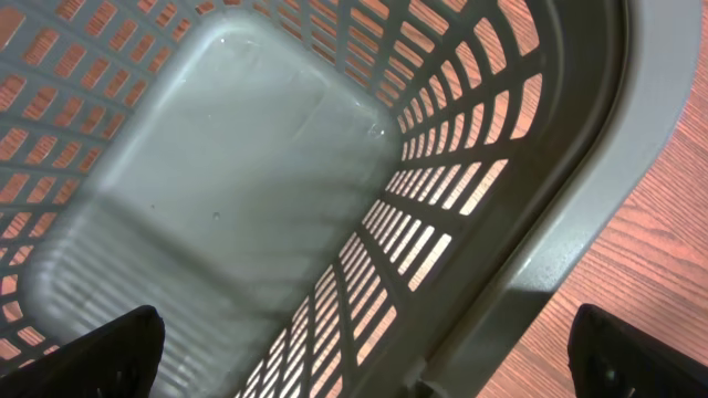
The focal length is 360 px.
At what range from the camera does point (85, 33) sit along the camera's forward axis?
10.20 inches

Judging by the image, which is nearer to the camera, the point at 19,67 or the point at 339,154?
the point at 19,67

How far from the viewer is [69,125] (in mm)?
286

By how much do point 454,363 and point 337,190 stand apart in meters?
0.258

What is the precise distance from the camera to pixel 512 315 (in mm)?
99

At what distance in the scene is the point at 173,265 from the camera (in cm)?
34.4

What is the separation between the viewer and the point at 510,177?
0.118 m

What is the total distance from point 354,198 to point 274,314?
13.7 cm

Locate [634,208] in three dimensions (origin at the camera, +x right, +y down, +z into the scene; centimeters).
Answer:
(30.0, 0.9, 38.3)

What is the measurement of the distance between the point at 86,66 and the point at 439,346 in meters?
0.320

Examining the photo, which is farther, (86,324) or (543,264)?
(86,324)

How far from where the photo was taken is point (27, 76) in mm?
239

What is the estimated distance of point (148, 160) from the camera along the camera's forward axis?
13.46 inches

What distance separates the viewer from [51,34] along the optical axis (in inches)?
9.45

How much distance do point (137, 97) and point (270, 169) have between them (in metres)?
0.136

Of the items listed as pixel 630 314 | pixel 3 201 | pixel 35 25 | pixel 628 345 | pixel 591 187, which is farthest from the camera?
pixel 630 314

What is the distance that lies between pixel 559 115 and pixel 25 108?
328 millimetres

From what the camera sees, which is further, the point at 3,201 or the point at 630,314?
the point at 630,314

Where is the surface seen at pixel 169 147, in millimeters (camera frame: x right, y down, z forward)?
(-178, -50, 342)

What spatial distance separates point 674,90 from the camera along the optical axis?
0.314 feet

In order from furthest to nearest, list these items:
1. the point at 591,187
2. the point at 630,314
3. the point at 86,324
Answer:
the point at 630,314 > the point at 86,324 > the point at 591,187

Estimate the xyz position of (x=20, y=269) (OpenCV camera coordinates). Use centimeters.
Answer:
(-30.7, 6.3, 32.5)

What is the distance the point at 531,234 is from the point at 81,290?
403mm
